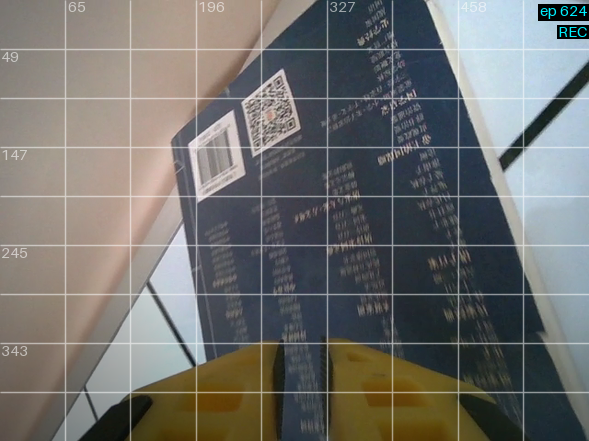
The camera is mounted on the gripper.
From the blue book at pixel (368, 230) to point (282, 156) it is 4.6 centimetres.
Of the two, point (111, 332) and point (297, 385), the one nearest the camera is point (297, 385).
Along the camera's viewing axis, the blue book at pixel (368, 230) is 11.6 centimetres out.
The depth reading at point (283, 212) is 13.6 centimetres.
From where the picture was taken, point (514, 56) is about 10.5 centimetres away.
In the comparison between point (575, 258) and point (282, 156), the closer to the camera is point (575, 258).
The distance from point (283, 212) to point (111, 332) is 15.4 centimetres.
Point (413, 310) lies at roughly 10.5 centimetres from the camera.
